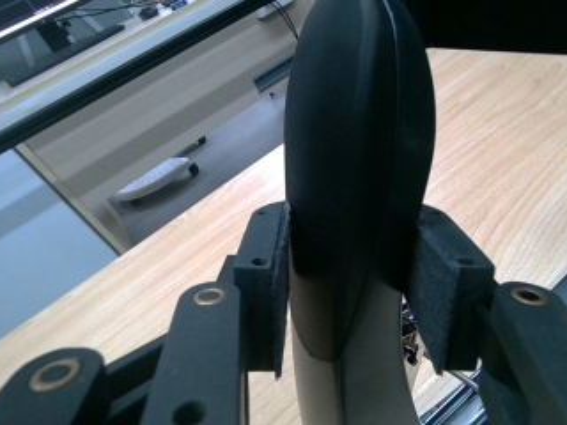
Question: What's the depth to pixel (505, 114)? [meters] Leave out the unit.
Answer: 0.429

Question: How far into the scene is pixel (43, 305), counting from the camera? [meters] Leave out the unit.
Answer: 1.348

Question: From the camera's viewpoint, is pixel (259, 333) closer in than pixel (114, 62)? Yes or no?
Answer: yes

Question: Which of the two, pixel (475, 328) or pixel (190, 163), is further from the camera?
Answer: pixel (190, 163)

Question: What distance separates pixel (227, 52) from the camera? [meters] Leave out the unit.
Answer: 1.489

